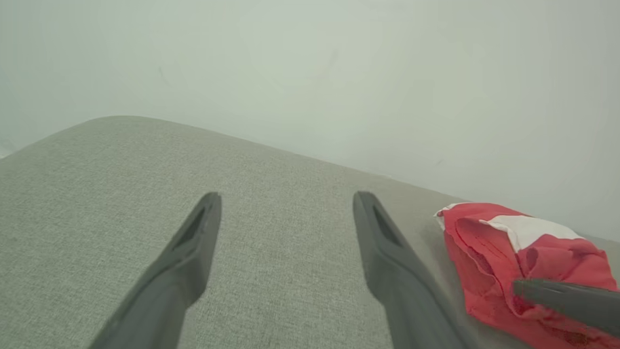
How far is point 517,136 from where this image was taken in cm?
66.0

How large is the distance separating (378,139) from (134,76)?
504 millimetres

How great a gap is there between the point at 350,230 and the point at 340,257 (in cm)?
4.7

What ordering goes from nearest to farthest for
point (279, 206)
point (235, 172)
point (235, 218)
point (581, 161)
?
1. point (235, 218)
2. point (279, 206)
3. point (235, 172)
4. point (581, 161)

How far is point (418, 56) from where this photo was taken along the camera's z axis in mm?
614

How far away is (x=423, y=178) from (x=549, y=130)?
0.786 ft

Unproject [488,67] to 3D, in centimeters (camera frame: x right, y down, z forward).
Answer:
(31.4, -18.9, 61.5)

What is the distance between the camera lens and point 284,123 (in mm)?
671

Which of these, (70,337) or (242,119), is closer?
(70,337)

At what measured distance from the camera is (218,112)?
0.67 meters

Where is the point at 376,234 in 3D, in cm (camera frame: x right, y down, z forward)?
(1.8, 1.6, 9.0)

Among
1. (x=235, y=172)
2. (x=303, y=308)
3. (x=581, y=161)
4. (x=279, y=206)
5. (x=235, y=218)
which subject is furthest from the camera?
(x=581, y=161)

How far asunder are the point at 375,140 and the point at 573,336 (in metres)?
0.47

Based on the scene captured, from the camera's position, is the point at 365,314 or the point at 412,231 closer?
the point at 365,314

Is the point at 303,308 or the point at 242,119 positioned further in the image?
the point at 242,119

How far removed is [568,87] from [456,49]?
0.22 meters

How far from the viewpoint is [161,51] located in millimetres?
623

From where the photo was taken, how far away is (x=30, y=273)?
0.21 m

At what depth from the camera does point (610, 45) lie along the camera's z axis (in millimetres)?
591

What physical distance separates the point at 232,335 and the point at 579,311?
0.654ft

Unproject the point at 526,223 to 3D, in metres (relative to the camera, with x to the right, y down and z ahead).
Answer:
(0.207, 0.047, 0.325)

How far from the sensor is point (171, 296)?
2.75 inches

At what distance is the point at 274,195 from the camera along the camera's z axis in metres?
0.36
